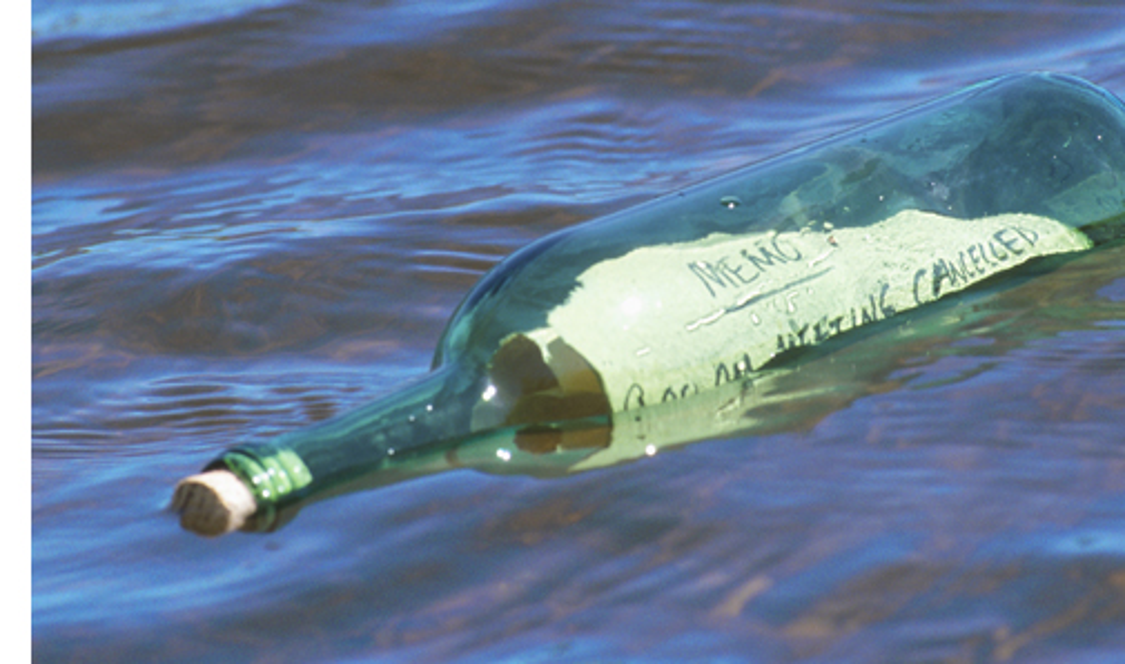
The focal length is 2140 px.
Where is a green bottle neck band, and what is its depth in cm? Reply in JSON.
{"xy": [268, 482], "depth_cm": 63.9}
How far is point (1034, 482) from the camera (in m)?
0.655
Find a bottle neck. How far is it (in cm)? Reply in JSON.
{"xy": [353, 448], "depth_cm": 65.8}
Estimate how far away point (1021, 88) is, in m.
0.879
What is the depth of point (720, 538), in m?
0.636
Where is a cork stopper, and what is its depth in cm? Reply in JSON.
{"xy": [212, 502], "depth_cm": 64.0}
